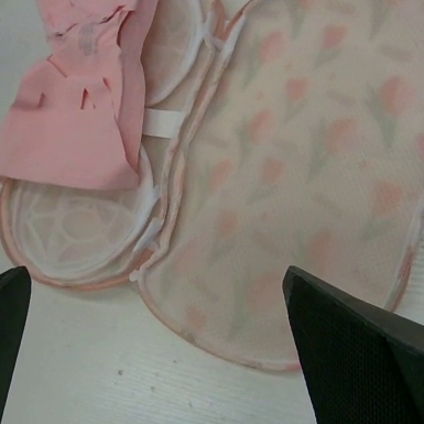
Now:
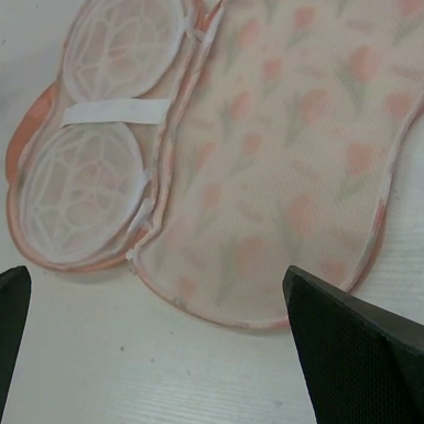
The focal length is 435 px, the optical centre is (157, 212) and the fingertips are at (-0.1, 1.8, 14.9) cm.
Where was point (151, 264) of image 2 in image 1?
[157, 290]
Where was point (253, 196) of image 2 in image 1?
[272, 227]
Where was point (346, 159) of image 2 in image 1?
[372, 197]
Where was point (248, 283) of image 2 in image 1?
[262, 321]
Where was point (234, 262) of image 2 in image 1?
[248, 297]
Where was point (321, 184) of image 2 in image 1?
[344, 222]
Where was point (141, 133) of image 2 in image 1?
[152, 146]
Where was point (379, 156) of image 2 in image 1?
[408, 199]
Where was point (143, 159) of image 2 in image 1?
[153, 174]
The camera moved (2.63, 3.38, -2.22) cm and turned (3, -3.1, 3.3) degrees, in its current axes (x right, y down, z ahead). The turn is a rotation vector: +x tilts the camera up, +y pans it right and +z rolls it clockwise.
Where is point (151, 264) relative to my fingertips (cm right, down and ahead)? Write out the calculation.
Match in image 1: (157, 290)
Lens distortion: small
With the camera's turn undone = (157, 290) rotated by (-3, 3.1, -3.3) degrees = (186, 313)
Parallax in y = 313 − 264 = 49 px
Pixels from centre = 313 − 212 = 101 px
Depth = (focal length × move down − pixels from centre × move ahead) ÷ parallax = (435 × 3.38 − 101 × (-2.22)) ÷ 49 = (1470.3 − (-224.22)) ÷ 49 = 1694.52 ÷ 49 = 34.6 cm
Right of the camera = (x − centre x) × depth ÷ focal length = (151 − 157) × 34.6 ÷ 435 = -0.5 cm
Down from the camera = (y − centre y) × depth ÷ focal length = (264 − 212) × 34.6 ÷ 435 = 4.1 cm
From the fingertips = (right, down, depth) − fingertips = (-0.5, 4.1, 34.6) − (-0.1, 1.8, 14.9) = (-0.4, 2.3, 19.7) cm
Between the fingers? no
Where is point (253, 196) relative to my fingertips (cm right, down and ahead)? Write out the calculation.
Match in image 1: (272, 227)
Lens distortion: small
With the camera's turn undone = (272, 227) rotated by (-3, 3.1, -3.3) degrees = (299, 243)
Parallax in y = 243 − 196 = 47 px
Pixels from centre = 243 − 212 = 31 px
Depth = (focal length × move down − pixels from centre × move ahead) ÷ parallax = (435 × 3.38 − 31 × (-2.22)) ÷ 47 = (1470.3 − (-68.82)) ÷ 47 = 1539.12 ÷ 47 = 32.7 cm
Right of the camera = (x − centre x) × depth ÷ focal length = (253 − 157) × 32.7 ÷ 435 = 7.2 cm
Down from the camera = (y − centre y) × depth ÷ focal length = (196 − 212) × 32.7 ÷ 435 = -1.2 cm
From the fingertips = (right, down, depth) − fingertips = (7.2, -1.2, 32.7) − (-0.1, 1.8, 14.9) = (7.3, -3.0, 17.8) cm
Between the fingers? no
